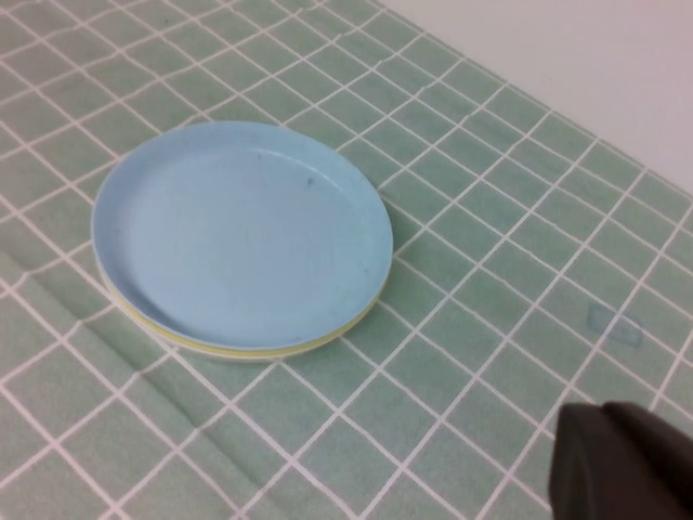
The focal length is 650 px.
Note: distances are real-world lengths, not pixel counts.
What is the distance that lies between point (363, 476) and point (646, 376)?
0.212 meters

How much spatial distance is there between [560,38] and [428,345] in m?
0.302

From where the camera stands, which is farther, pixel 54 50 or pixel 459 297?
pixel 54 50

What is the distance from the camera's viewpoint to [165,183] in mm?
452

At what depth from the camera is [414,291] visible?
1.454 feet

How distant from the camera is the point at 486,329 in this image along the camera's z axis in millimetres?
435

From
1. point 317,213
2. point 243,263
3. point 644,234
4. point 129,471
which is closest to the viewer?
point 129,471

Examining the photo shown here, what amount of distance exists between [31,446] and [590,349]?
345mm

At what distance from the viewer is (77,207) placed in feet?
1.435

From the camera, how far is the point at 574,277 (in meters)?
0.480

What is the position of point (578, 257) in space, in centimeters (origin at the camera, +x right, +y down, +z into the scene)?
(18.0, -0.9, 49.3)

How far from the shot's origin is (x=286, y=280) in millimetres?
423

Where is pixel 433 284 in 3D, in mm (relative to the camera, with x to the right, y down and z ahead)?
(66, 10, 451)

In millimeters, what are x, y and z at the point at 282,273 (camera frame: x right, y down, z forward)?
(-37, 3, 426)

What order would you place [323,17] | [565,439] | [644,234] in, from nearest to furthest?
[565,439] → [644,234] → [323,17]

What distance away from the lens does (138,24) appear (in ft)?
1.850

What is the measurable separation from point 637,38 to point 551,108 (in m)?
0.100

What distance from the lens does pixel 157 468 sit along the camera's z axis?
34.3 centimetres

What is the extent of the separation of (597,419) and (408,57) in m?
0.546

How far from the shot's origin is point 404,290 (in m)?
0.442

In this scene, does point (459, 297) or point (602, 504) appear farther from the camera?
point (459, 297)

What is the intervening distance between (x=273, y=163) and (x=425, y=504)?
0.851ft
